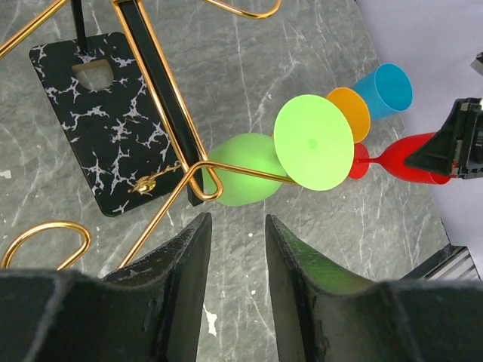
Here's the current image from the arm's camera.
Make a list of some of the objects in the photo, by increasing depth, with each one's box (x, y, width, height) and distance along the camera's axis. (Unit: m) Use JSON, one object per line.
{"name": "green plate", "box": [274, 95, 80, 96], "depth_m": 0.227}
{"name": "gold wire rack", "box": [0, 0, 297, 270], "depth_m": 0.429}
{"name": "orange cup", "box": [326, 87, 45, 56], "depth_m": 0.447}
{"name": "blue cup", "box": [352, 63, 61, 58], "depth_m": 0.515}

